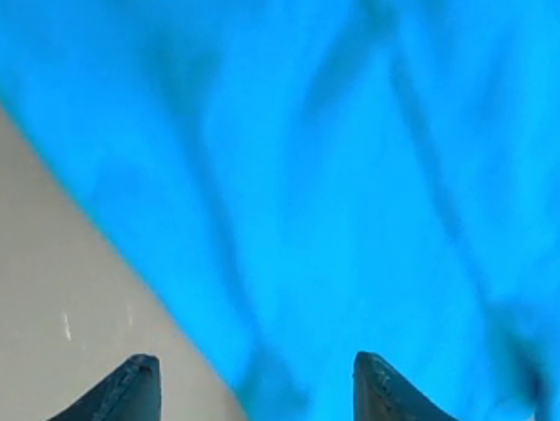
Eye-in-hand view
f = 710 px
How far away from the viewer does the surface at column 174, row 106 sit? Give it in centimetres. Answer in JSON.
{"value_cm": 20.4}
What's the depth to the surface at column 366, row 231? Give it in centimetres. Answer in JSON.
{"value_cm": 23.7}
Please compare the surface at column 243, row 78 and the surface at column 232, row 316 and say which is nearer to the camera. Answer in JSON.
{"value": "surface at column 243, row 78"}
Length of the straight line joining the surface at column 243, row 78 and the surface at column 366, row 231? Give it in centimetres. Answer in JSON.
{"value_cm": 6.7}
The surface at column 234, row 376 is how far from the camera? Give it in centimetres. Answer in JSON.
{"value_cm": 24.8}
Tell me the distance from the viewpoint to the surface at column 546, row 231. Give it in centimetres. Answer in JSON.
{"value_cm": 25.0}
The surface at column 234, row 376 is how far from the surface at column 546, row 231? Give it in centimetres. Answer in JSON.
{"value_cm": 12.0}
